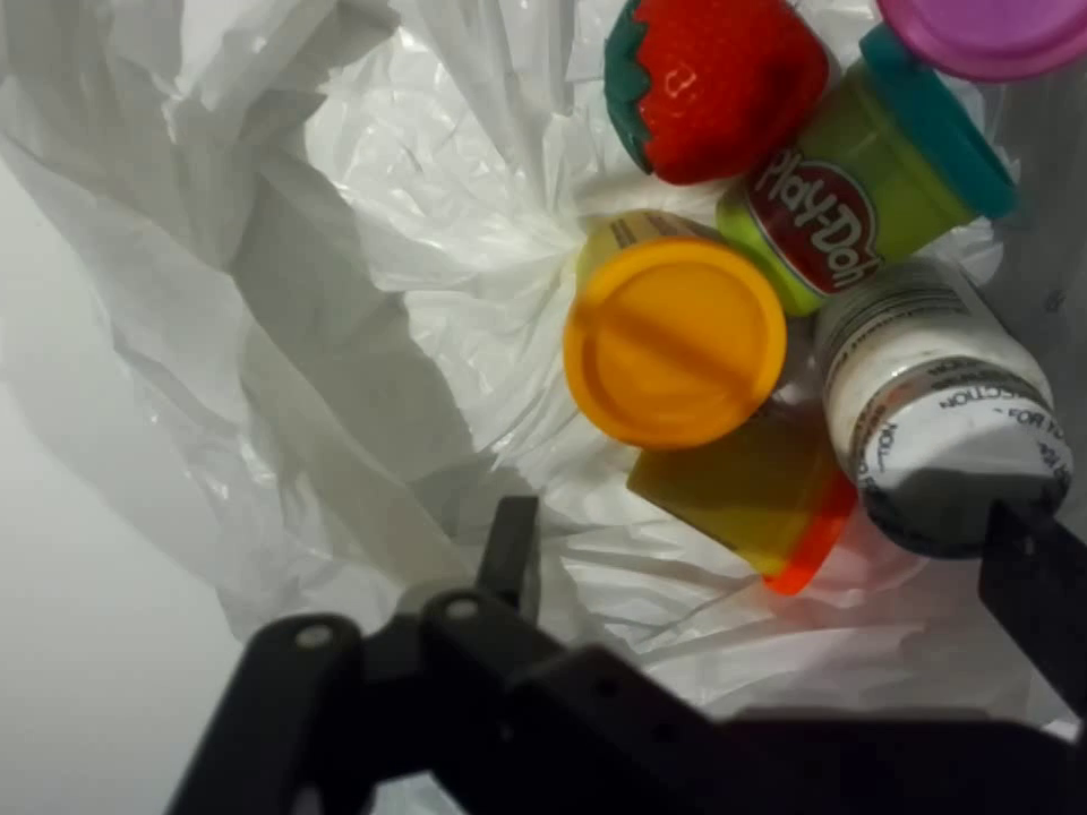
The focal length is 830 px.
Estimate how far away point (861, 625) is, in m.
0.224
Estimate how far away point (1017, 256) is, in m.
0.218
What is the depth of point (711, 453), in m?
0.227
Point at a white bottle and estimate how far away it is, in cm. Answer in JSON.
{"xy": [944, 420], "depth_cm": 15.8}
